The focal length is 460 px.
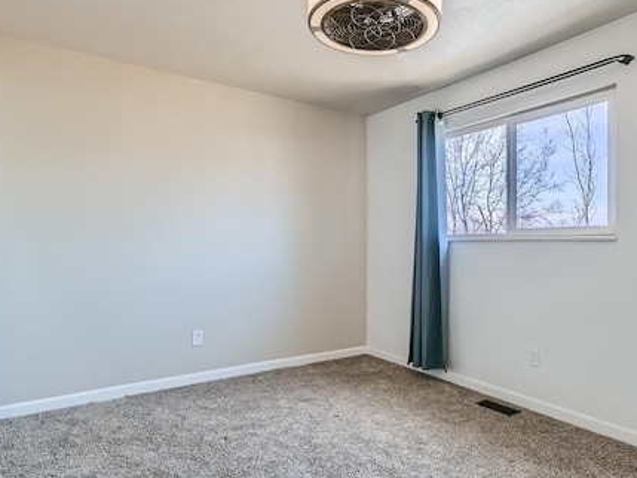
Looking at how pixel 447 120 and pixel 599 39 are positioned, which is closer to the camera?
pixel 599 39

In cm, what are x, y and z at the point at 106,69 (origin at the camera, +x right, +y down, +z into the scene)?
(-146, -118, 334)

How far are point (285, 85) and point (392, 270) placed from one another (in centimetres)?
188

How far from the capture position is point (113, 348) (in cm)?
337

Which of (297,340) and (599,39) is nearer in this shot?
(599,39)

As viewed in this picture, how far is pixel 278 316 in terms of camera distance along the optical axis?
4077mm

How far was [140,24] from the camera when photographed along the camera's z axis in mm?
2773

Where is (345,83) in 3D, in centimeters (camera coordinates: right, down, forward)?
(22, -123, 365)

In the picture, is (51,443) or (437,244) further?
(437,244)

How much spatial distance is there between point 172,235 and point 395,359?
2.21 m

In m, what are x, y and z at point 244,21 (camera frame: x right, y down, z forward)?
(-0.41, -1.24, 2.67)

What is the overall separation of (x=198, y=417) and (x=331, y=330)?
1704 millimetres

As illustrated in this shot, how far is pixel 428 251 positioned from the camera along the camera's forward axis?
3595mm

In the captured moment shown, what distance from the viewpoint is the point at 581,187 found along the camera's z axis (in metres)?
2.70

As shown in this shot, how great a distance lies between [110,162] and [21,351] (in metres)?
1.34

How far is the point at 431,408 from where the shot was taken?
118 inches

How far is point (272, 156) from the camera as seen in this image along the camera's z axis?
407cm

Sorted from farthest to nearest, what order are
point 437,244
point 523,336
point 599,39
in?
point 437,244, point 523,336, point 599,39

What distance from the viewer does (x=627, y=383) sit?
2402mm

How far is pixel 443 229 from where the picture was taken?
3592 mm

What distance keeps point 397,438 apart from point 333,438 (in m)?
0.36

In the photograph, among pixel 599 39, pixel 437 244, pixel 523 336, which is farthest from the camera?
pixel 437 244

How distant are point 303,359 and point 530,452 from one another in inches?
88.0
